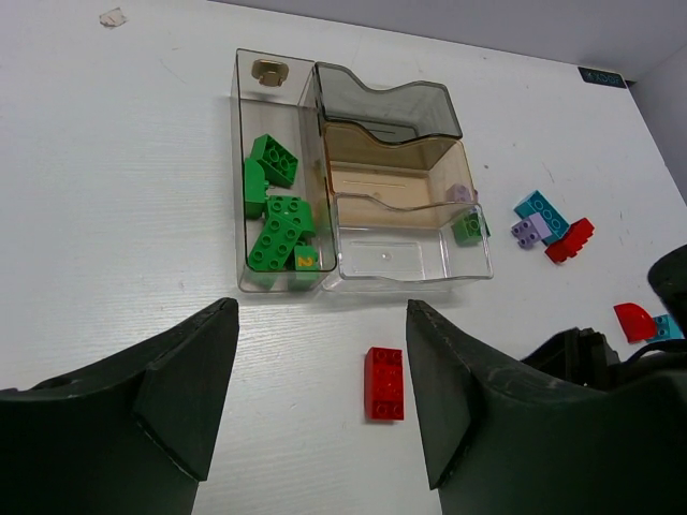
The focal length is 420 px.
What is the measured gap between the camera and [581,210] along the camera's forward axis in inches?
23.09

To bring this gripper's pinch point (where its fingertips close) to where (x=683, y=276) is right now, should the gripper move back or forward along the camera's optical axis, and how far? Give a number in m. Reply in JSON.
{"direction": "forward", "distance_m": 0.104}

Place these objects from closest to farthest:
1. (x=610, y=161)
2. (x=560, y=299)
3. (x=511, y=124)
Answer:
(x=560, y=299)
(x=511, y=124)
(x=610, y=161)

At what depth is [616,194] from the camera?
0.63 meters

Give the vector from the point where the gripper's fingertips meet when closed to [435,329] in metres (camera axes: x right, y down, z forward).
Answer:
(0.031, 0.001, -0.040)

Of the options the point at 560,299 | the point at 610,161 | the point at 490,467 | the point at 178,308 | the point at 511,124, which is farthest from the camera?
the point at 610,161

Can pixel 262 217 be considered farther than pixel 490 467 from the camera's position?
Yes

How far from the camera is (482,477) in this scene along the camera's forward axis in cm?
7.2

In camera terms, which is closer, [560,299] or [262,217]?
[262,217]

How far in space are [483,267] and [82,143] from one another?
40.2 centimetres

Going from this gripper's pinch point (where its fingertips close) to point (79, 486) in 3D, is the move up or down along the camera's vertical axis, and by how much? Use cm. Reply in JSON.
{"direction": "down", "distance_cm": 1.8}

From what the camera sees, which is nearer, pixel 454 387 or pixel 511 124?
pixel 454 387

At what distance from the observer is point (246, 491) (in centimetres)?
33.1

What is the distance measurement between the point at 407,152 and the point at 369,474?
328 mm

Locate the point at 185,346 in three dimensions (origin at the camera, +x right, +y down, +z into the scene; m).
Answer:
(-0.035, 0.020, 0.099)

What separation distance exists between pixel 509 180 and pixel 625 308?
21.9cm

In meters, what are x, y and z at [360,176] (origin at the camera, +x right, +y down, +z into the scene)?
(0.028, -0.096, 0.478)

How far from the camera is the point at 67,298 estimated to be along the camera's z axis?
1.111ft

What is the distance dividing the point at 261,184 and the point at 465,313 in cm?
25.7

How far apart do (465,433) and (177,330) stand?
74 millimetres

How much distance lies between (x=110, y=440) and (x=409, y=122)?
0.52 m

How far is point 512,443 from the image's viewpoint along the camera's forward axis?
59 millimetres

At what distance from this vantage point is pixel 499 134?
587 mm

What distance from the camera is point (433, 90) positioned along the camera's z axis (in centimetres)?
48.9

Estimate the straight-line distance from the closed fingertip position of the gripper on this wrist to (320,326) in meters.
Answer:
0.26

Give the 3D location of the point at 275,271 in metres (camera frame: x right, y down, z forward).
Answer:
(-0.049, 0.008, 0.341)

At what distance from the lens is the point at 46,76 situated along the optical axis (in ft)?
1.31
